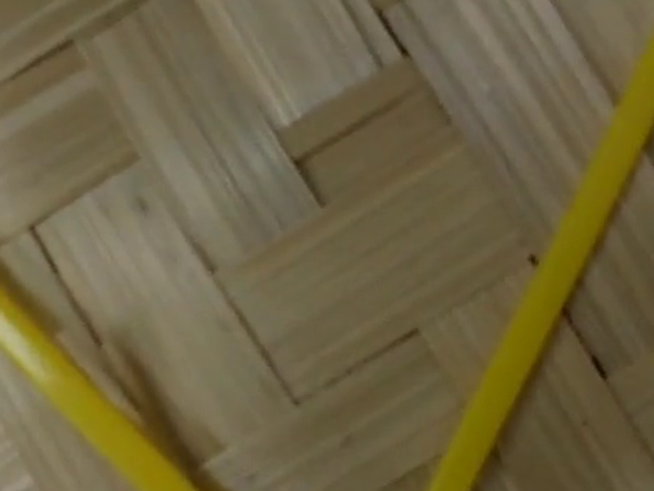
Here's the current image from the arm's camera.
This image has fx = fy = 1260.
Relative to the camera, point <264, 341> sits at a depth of 13.5 cm.
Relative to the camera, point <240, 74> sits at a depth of 13.4 cm.
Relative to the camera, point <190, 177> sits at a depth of 13.5 cm.
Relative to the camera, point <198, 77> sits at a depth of 13.4 cm.
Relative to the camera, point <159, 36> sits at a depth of 13.5 cm.
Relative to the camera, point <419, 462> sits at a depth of 13.4 cm.
